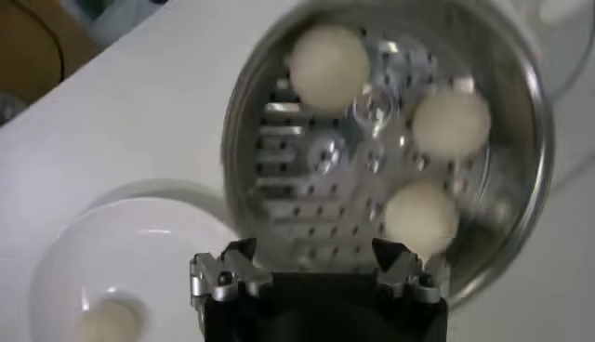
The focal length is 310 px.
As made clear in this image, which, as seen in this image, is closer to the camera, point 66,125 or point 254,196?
point 254,196

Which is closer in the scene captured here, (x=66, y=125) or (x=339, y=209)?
(x=339, y=209)

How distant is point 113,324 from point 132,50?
0.388m

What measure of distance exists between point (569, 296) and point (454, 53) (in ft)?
1.828

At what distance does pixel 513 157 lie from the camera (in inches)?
12.05

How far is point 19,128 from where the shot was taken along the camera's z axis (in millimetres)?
400

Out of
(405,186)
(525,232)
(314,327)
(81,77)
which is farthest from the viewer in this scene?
(81,77)

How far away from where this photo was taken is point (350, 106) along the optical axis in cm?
31.5

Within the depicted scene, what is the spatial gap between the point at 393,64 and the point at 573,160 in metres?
0.446

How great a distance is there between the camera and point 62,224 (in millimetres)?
422

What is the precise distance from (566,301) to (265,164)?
0.638 metres

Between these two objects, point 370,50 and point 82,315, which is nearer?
point 370,50

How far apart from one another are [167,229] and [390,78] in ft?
1.170

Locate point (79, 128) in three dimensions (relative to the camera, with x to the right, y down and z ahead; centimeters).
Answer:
(-30.2, -5.9, 41.1)

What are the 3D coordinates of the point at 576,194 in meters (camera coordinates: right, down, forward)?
(0.493, 0.040, 0.539)

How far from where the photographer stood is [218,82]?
1.419 feet

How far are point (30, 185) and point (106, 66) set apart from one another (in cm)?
19.2

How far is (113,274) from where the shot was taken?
1.431ft

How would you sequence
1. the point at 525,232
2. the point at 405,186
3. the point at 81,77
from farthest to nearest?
1. the point at 81,77
2. the point at 405,186
3. the point at 525,232

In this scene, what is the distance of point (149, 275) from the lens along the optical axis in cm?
44.4

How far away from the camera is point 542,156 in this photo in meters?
0.275

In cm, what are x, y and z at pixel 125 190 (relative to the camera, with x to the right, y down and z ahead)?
(-25.0, 2.5, 43.0)

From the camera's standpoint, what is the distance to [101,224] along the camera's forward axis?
419mm
